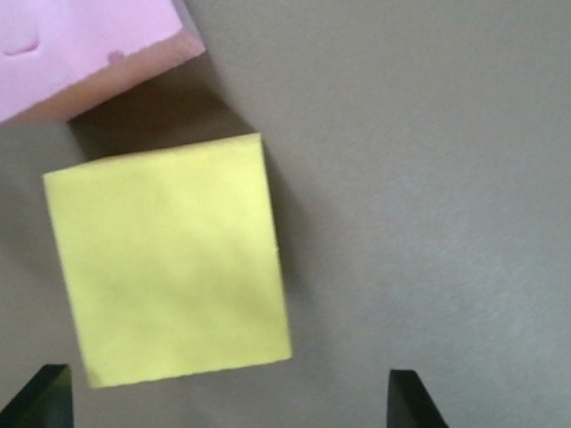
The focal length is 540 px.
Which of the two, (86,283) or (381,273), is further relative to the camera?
(381,273)

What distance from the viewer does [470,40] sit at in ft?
0.642

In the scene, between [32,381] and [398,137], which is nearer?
[32,381]

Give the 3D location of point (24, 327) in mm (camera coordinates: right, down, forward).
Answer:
(-103, 45, 209)

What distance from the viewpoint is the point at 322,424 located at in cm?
21.9

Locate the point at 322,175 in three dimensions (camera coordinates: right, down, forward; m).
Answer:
(0.014, -0.015, 0.202)

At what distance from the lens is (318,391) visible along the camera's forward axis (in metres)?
0.217

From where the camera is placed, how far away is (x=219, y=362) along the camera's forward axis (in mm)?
148

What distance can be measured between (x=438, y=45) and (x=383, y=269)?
8.6 centimetres

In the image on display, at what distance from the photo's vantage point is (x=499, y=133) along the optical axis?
0.202 m

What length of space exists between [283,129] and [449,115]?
62 mm

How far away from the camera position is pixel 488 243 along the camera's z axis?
0.685 feet

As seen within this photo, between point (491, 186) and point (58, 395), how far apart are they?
0.163 m

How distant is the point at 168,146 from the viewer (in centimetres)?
19.8

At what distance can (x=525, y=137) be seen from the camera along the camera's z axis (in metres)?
0.202

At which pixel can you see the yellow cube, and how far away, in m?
[171,259], 0.142 m

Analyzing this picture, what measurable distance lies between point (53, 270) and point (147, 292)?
0.267ft

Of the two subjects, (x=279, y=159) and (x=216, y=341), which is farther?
(x=279, y=159)
